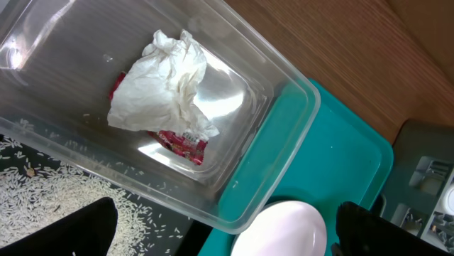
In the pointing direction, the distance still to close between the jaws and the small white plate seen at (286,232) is 20.9 centimetres.
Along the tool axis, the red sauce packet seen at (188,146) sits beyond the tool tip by 16.8 centimetres.
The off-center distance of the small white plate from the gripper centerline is 10.1 centimetres right.
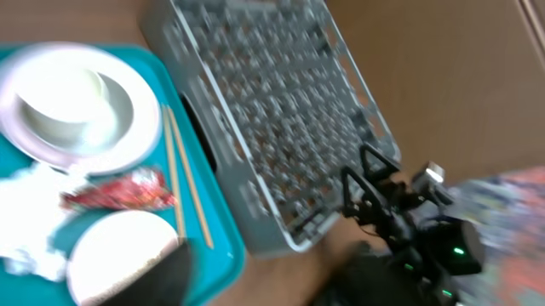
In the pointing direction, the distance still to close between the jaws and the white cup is 22.5 centimetres.
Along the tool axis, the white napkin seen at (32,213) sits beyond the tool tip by 16.6 centimetres.
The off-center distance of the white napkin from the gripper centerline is 26.0 centimetres left.
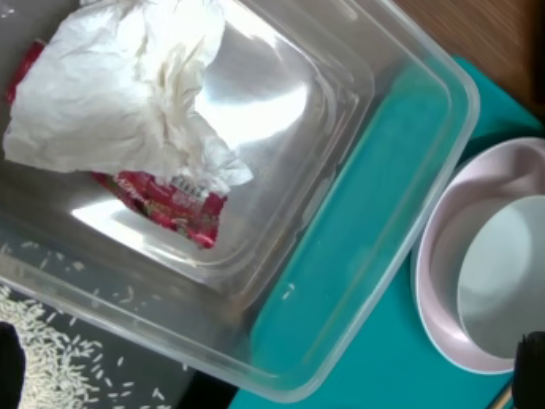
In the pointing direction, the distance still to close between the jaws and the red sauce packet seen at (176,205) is 17.2 centimetres.
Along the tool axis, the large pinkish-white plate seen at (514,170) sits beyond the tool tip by 28.5 centimetres.
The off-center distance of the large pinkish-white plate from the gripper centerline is 18.8 centimetres right.
